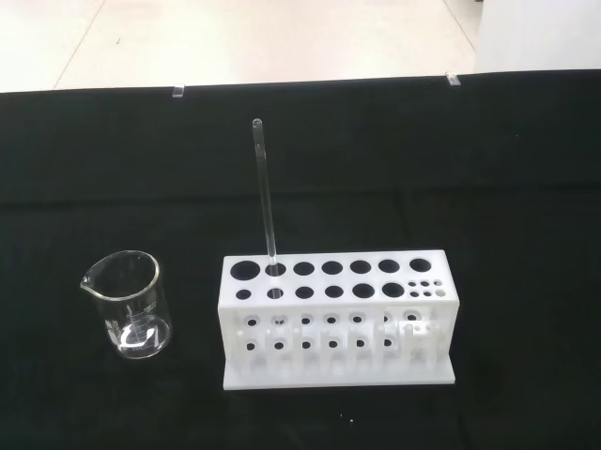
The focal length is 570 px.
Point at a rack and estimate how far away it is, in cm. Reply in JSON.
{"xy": [339, 317], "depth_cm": 55.4}
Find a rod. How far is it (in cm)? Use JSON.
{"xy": [264, 197], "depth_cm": 53.7}
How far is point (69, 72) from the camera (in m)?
2.47
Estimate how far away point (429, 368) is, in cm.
58.0
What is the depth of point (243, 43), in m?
2.68
